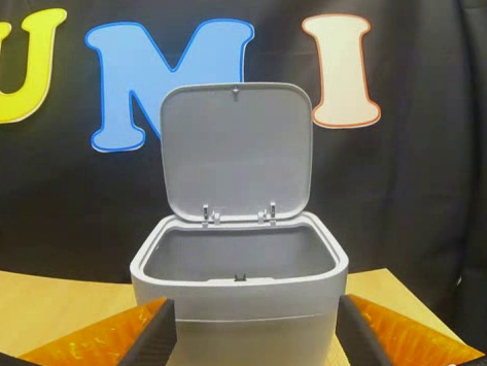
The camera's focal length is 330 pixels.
To be placed on the lid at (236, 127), does the grey desktop bin at (240, 258) have to go down or up in the frame? Answer in JSON. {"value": "up"}
Is the lid more than 5.8 in wide? Answer in JSON. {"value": true}
